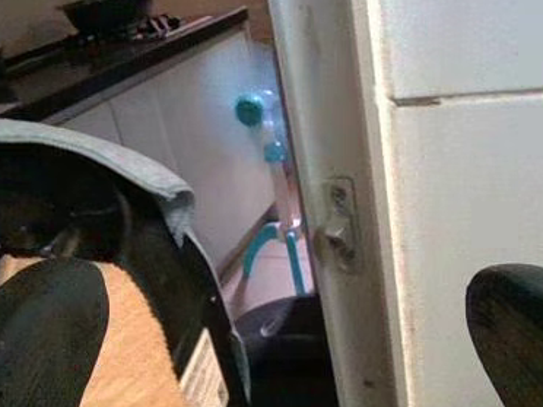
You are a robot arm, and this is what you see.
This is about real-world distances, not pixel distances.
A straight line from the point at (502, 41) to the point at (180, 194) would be 16cm long.
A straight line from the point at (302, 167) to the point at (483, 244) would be 11cm long.
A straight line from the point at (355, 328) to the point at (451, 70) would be 17cm long.
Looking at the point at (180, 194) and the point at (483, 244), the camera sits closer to the point at (180, 194).
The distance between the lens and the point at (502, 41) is 27cm.
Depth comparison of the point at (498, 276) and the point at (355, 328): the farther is the point at (355, 328).
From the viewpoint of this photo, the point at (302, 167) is 33cm away.
